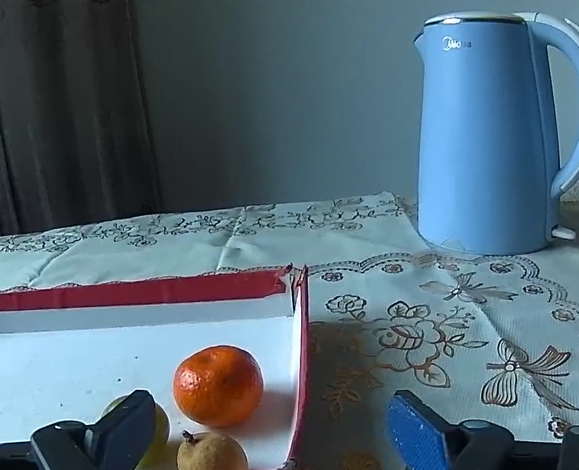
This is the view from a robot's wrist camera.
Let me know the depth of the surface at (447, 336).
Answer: 11.6 inches
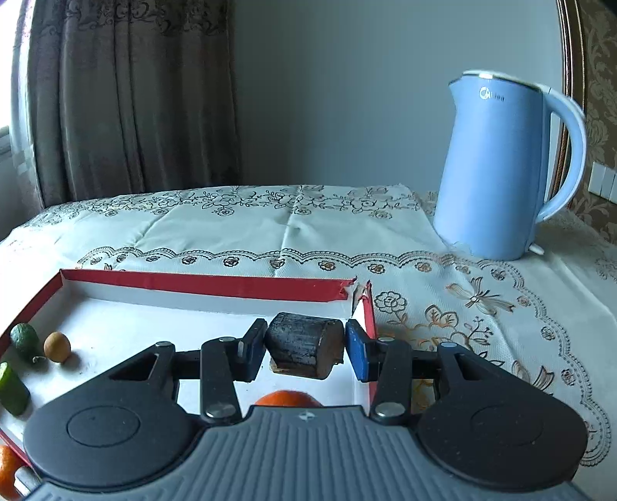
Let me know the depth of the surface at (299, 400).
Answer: 4.7 inches
